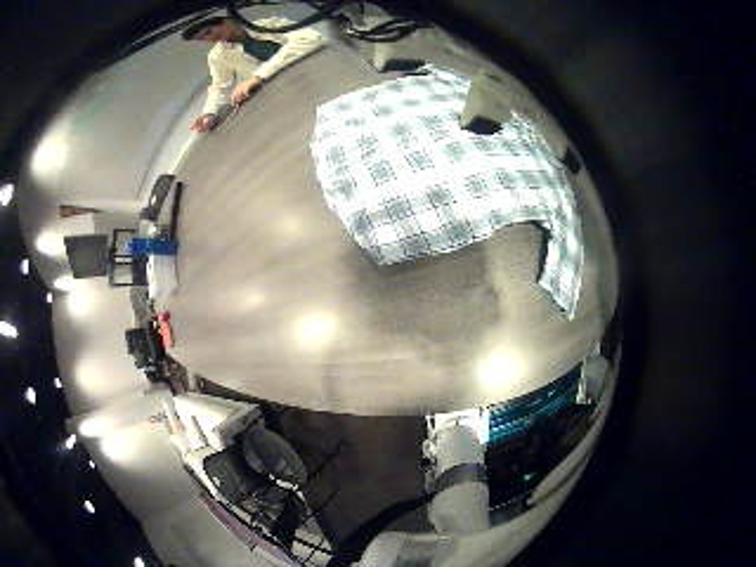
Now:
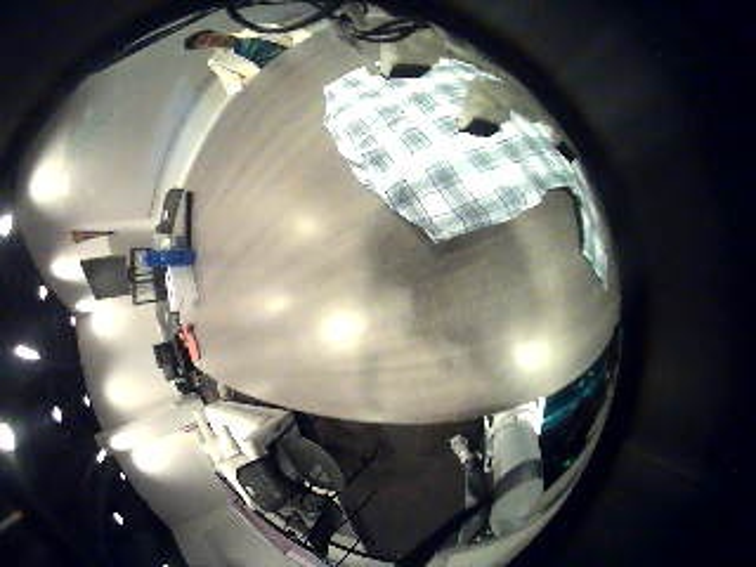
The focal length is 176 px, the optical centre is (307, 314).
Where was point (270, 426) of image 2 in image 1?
[237, 419]
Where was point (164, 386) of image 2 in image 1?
[133, 373]
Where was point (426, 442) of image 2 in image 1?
[388, 442]
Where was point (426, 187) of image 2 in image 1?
[381, 218]
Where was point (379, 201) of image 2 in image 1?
[341, 225]
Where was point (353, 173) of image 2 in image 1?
[324, 196]
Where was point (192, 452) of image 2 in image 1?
[160, 442]
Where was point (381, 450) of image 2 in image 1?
[344, 446]
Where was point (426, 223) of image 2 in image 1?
[374, 250]
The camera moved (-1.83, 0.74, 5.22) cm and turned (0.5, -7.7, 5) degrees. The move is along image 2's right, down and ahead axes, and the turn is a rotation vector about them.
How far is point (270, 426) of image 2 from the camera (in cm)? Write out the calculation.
In image 1: (237, 419)
Lens distortion: too large to triangulate
Depth ≈ 126.5 cm
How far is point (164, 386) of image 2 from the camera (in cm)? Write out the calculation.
In image 1: (133, 373)
Lens distortion: too large to triangulate
Depth ≈ 342.1 cm
